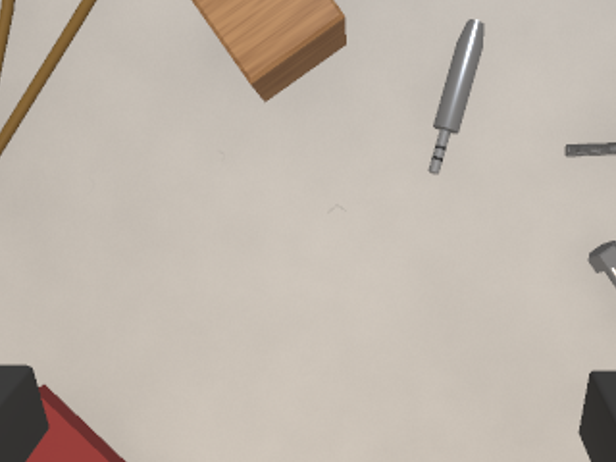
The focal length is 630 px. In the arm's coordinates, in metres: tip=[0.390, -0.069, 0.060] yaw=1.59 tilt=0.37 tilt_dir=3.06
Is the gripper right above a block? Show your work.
Block: pixel (268, 10)
Going straight down, the gripper lands at: (332, 298)
Error right in the image ≈ -0.016 m
Error up in the image ≈ 0.081 m
Image right, in the arm's axes = (cos(yaw), sin(yaw)) = (cos(1.59), sin(1.59)) = (-0.019, 1.000)
Image up, in the arm's axes = (-sin(yaw), cos(yaw)) = (-1.000, -0.019)
Move = error right × image right + error up × image up = -0.016 × (-0.019, 1.000) + 0.081 × (-1.000, -0.019) = (-0.081, -0.018) m
Goal = tip + move = (0.390, -0.069) + (-0.081, -0.018) = (0.309, -0.087) m
Distance to move = √((-0.081)² + (-0.018)²) = 0.083 m
Lined up (within 0.02 m)? 0.083 ≥ 0.02, so no
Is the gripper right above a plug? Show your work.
Plug: pixel (457, 89)
Going straight down, the gripper lands at: (332, 298)
Error right in the image ≈ 0.038 m
Error up in the image ≈ 0.065 m
Image right, in the arm's axes = (cos(yaw), sin(yaw)) = (cos(1.59), sin(1.59)) = (-0.019, 1.000)
Image up, in the arm's axes = (-sin(yaw), cos(yaw)) = (-1.000, -0.019)
Move = error right × image right + error up × image up = 0.038 × (-0.019, 1.000) + 0.065 × (-1.000, -0.019) = (-0.066, 0.037) m
Goal = tip + move = (0.390, -0.069) + (-0.066, 0.037) = (0.324, -0.032) m
Distance to move = √((-0.066)² + 0.037²) = 0.076 m
Lined up (within 0.02 m)? 0.076 ≥ 0.02, so no
